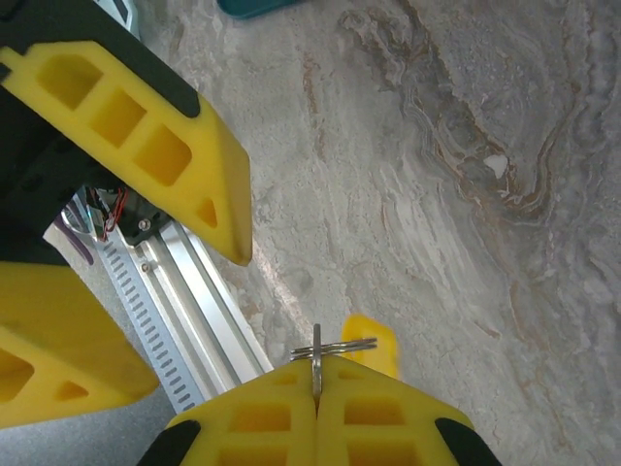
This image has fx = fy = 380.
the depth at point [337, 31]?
About 15.8 in.
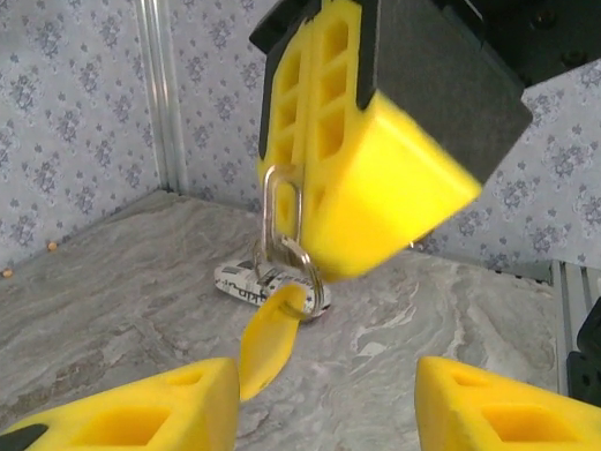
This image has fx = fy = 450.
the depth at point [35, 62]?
About 25.7 in.
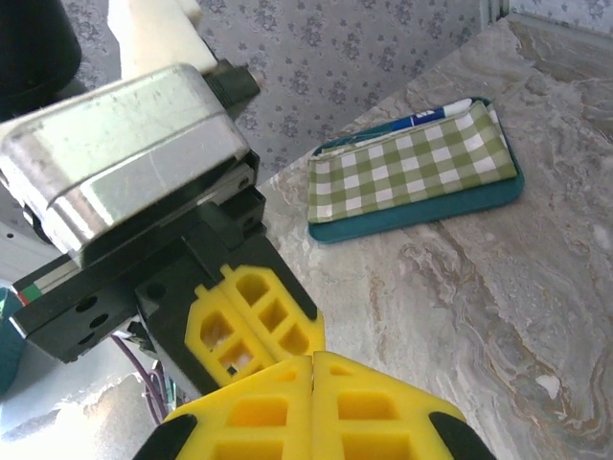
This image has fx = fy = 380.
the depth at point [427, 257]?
About 19.3 in.
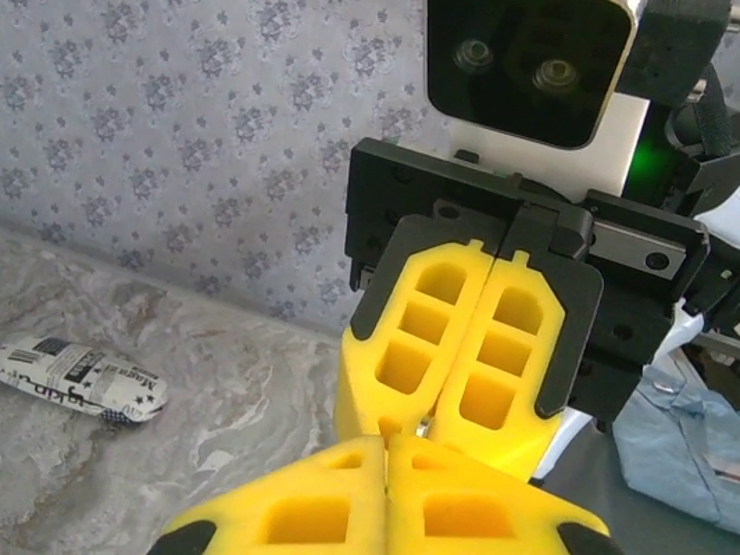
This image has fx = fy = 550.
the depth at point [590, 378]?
About 6.5 in.
